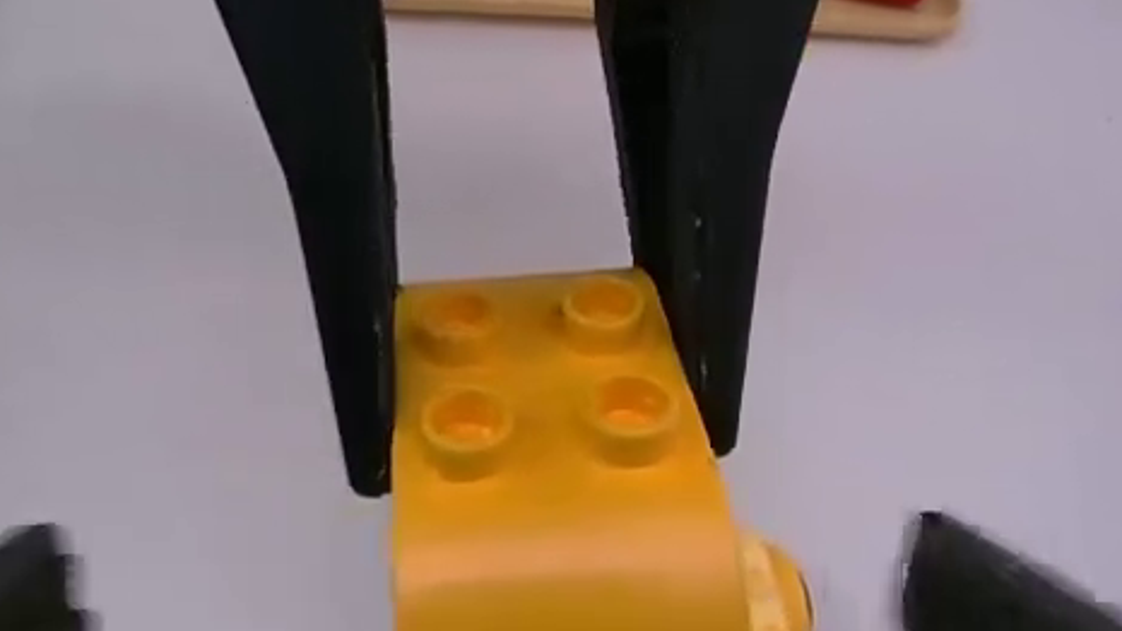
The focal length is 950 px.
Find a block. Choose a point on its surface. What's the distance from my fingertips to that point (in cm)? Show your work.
Where the fingertips would meet: pixel (489, 574), depth ≈ 9.5 cm
Block: pixel (574, 605), depth ≈ 8.3 cm
Forward = object depth − fingertip depth = 8.3 − 9.5 = -1.2 cm
Right of the fingertips ≈ 0.7 cm
Down from the fingertips ≈ -0.1 cm
Distance = √(forward² + right² + down²) = √((-1.2)² + 0.7² + (-0.1)²) = 1.4 cm
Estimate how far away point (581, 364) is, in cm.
10.4
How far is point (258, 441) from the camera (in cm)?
32.8
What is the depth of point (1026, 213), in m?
0.430
